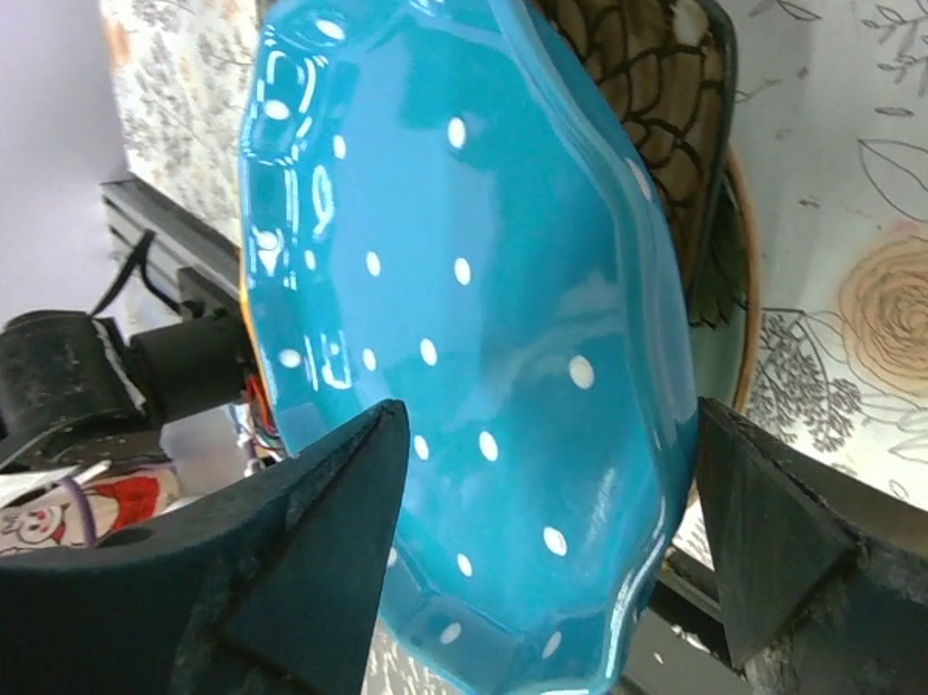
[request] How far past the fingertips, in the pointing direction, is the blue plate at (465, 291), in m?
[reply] 0.04 m forward.
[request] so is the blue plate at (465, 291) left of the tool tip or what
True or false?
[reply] True.
